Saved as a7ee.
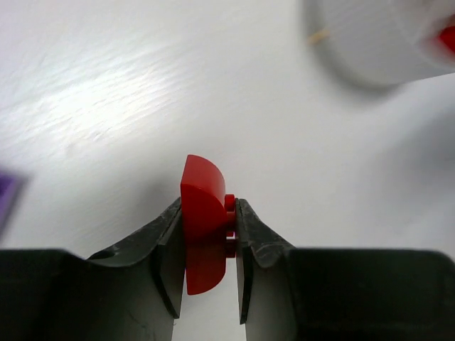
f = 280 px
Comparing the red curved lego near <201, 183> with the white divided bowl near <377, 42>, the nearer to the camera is the red curved lego.
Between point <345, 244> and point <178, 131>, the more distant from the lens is point <345, 244>.
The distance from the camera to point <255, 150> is 256 mm.
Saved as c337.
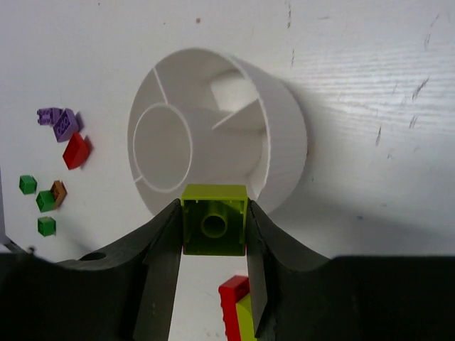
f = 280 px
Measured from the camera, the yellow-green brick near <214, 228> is 136 mm away.
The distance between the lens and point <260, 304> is 84 mm.
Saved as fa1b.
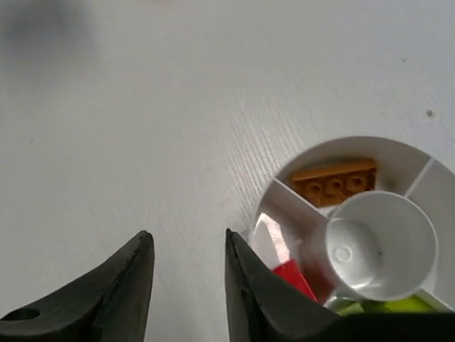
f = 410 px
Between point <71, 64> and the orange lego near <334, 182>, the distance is 276 mm.
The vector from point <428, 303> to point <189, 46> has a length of 299 mm.
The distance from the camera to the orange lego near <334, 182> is 318 mm.
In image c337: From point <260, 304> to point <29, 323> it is 63 mm.
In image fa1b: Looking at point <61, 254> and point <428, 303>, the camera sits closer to point <428, 303>.
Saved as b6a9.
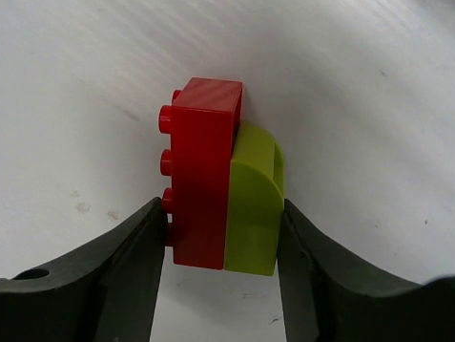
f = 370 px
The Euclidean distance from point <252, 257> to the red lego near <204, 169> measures 39 mm.
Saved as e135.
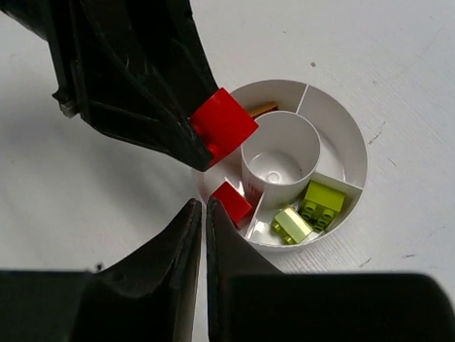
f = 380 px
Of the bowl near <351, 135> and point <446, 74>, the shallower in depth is the bowl near <351, 135>.
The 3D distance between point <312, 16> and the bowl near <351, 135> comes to 205 mm.
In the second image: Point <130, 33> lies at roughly 382 mm from the camera.
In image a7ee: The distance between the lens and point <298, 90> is 268 mm.
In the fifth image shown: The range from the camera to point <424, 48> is 448 mm.
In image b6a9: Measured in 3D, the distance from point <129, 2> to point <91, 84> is 37 mm.
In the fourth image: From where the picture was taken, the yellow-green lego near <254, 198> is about 126 mm away.
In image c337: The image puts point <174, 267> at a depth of 115 mm.
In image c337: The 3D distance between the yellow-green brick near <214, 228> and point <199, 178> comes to 66 mm.
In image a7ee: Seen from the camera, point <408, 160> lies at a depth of 333 mm.
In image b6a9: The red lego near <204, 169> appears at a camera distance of 124 mm.
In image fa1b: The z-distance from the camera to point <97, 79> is 400 mm.
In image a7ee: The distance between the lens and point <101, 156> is 209 mm.
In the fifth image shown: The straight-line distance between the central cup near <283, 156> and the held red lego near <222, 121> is 160 mm.
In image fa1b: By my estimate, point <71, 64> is 405 mm from the camera.
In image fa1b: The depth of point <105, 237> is 358 mm.
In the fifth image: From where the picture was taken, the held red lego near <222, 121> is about 224 mm away.
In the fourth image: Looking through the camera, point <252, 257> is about 138 mm away.
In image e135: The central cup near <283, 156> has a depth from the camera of 373 mm.
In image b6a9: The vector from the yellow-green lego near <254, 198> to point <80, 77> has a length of 88 mm.
